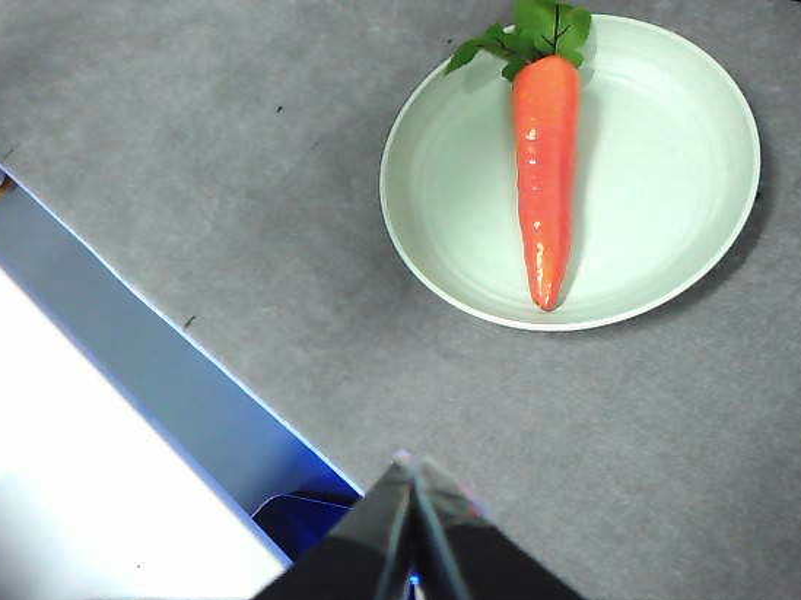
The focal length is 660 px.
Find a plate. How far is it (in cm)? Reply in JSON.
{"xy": [667, 175], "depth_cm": 36.4}
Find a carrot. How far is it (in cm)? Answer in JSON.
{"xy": [540, 50], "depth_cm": 37.8}
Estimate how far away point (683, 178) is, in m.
0.361
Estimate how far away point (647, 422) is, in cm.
32.5
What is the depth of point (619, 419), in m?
0.328
